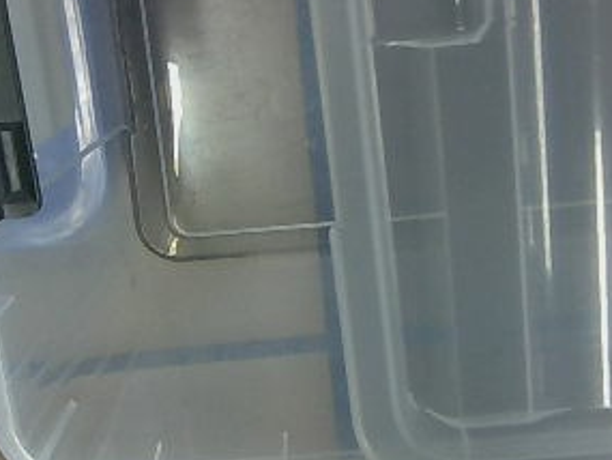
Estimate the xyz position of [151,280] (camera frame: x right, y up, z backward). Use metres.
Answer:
(-0.077, -0.025, -0.493)

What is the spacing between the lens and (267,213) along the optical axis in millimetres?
484

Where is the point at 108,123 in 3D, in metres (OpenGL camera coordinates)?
(-0.089, 0.048, -0.447)

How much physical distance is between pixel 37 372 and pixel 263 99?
18.1cm

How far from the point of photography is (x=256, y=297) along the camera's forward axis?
1.630 ft

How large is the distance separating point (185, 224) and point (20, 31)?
0.644 feet

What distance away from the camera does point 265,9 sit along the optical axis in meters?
0.454

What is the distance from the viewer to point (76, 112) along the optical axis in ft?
1.325

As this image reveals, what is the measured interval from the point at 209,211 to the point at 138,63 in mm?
78

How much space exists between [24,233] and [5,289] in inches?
0.77

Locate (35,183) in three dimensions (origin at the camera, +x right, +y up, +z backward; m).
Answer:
(-0.084, 0.014, -0.310)

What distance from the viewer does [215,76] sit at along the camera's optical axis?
463mm

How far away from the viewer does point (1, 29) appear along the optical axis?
0.292 m

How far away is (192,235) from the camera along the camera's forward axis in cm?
48.6

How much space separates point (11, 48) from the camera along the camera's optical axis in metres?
0.294

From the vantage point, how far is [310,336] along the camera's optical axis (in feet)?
1.651
